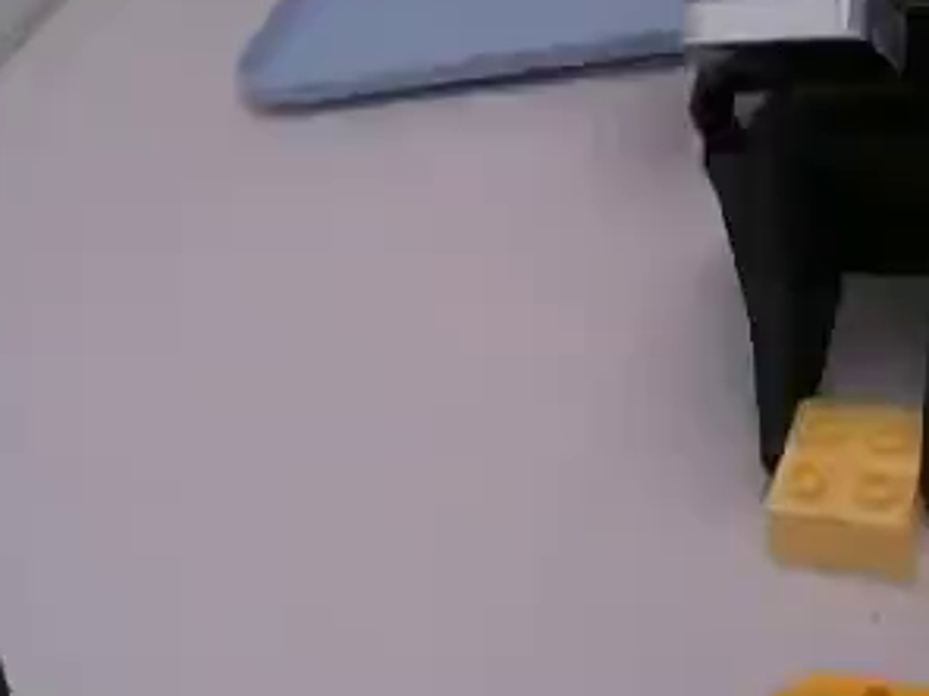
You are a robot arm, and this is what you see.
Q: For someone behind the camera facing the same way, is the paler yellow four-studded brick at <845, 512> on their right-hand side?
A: Yes.
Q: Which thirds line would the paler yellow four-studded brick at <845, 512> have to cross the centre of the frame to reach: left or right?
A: Left.
